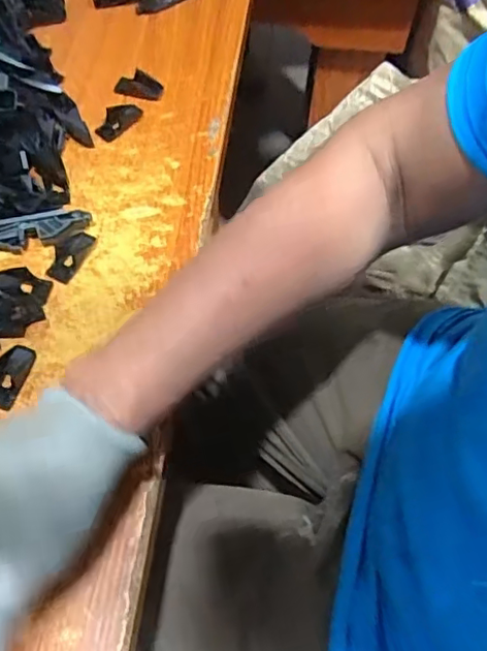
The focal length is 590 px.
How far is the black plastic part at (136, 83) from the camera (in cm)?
50.2
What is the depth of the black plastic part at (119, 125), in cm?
48.4
